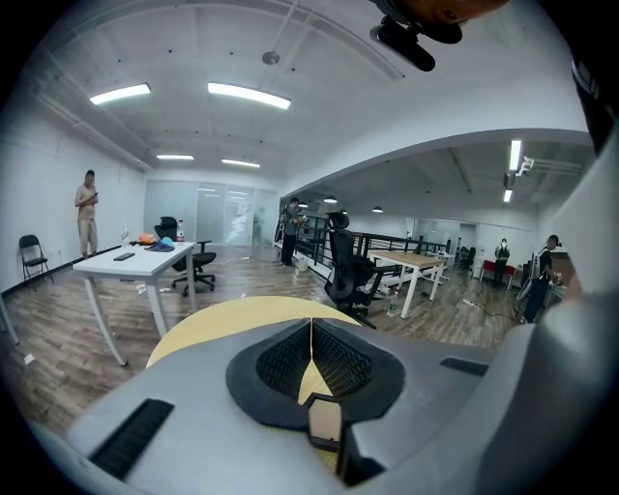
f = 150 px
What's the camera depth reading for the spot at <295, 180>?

4.55 meters

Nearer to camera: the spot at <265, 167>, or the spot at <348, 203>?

the spot at <265, 167>

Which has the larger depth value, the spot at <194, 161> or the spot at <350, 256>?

the spot at <194, 161>

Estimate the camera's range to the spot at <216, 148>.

4.16 meters

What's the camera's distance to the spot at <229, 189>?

4.88 meters

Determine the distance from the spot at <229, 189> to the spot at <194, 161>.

1.70 meters

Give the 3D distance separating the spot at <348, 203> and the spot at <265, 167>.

4.17 meters

